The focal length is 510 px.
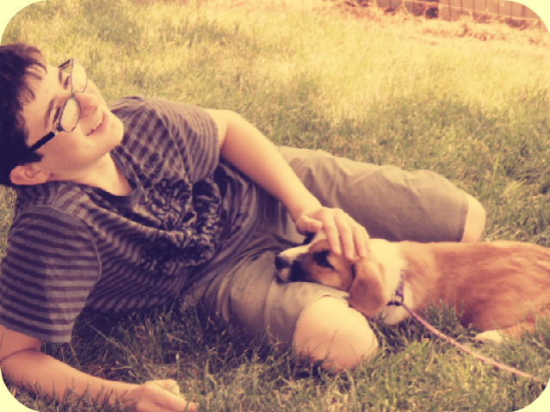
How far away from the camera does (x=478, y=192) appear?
110 inches

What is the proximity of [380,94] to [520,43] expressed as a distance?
0.92 metres

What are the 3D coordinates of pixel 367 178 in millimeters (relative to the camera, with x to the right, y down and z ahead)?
(427, -128, 2361)

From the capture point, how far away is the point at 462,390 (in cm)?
169

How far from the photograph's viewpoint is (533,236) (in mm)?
2529

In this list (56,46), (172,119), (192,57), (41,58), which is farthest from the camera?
(192,57)

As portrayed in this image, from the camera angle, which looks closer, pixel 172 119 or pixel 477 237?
pixel 172 119

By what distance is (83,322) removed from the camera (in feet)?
6.74

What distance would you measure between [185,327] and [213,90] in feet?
6.24

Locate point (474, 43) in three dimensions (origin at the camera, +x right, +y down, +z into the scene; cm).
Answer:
(135, -110, 345)

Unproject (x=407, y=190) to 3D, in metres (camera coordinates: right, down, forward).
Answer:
(0.60, -0.07, 2.31)

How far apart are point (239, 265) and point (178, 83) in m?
1.85

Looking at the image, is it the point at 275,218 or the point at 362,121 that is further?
the point at 362,121

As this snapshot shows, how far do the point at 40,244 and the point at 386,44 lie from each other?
287cm

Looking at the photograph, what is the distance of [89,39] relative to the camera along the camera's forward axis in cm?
347

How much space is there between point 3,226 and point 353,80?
8.10ft

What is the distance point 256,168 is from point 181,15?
1929 millimetres

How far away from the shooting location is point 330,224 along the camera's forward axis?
2.07 metres

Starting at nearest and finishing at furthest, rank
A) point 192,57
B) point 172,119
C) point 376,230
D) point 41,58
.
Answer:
point 41,58
point 172,119
point 376,230
point 192,57

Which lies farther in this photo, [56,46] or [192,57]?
[192,57]

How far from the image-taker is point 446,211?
231 centimetres

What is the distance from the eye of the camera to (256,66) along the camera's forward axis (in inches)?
148

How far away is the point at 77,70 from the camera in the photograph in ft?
5.56
